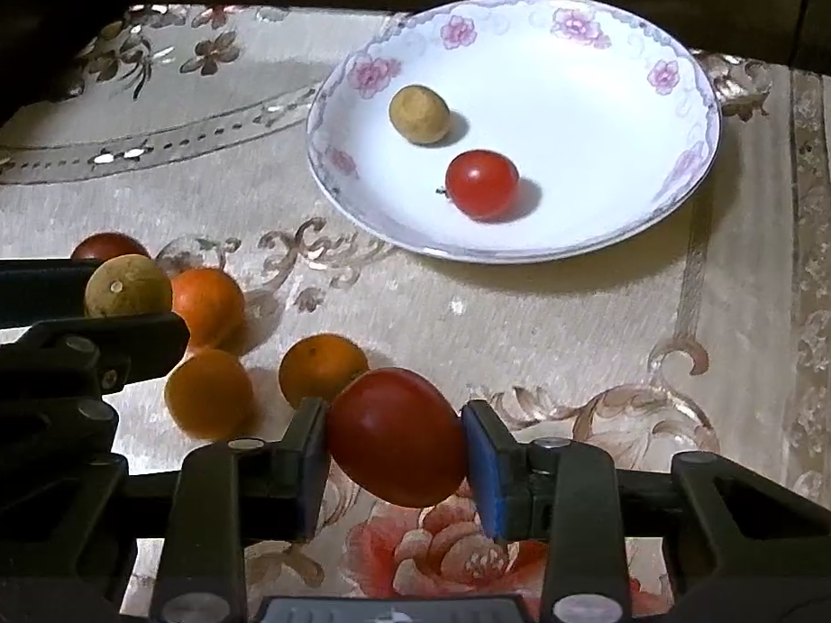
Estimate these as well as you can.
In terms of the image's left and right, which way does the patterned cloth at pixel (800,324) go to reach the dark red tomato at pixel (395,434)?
Left
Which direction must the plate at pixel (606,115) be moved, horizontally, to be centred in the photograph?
Left
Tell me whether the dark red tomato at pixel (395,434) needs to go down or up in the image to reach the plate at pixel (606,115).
Up
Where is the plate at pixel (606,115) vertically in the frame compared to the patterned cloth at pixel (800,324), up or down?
Up
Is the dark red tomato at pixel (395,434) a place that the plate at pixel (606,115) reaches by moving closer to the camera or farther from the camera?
Closer
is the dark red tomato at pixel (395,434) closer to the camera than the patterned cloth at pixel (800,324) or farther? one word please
Closer
